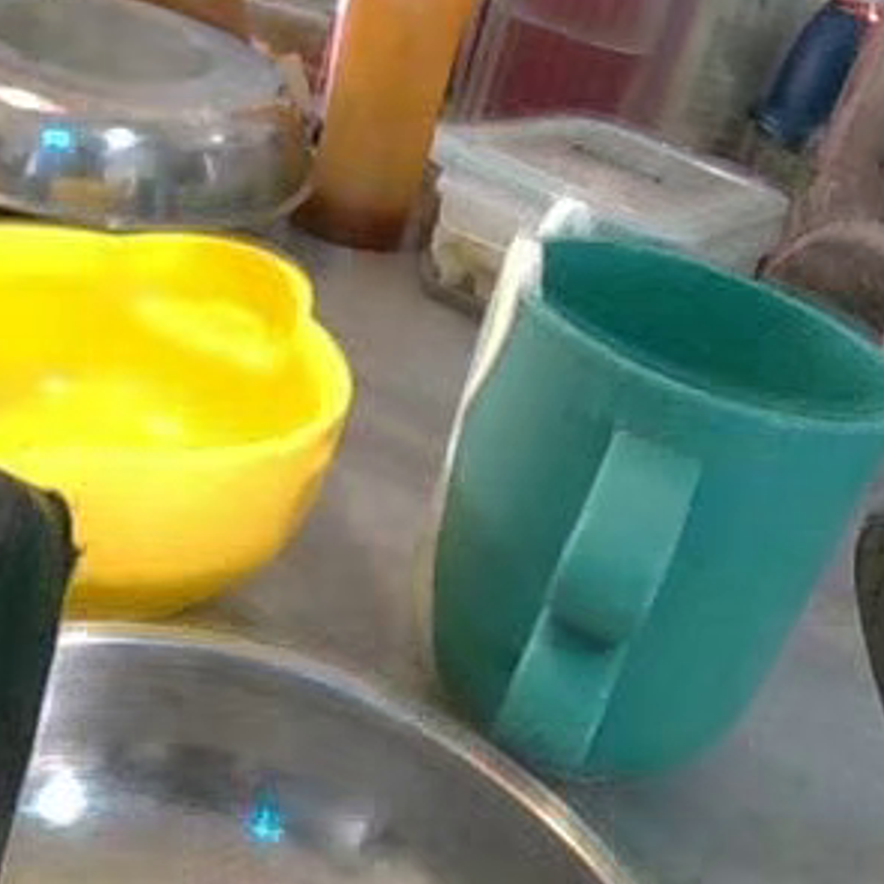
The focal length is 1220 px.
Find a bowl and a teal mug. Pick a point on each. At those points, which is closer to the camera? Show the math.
Bowl: pixel (157, 379), depth ≈ 29.1 cm
Teal mug: pixel (678, 436), depth ≈ 20.3 cm
Comparison: 20.3 < 29.1
Closer: teal mug
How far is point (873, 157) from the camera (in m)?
0.489
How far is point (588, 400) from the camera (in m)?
0.211
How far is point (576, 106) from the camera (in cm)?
58.7
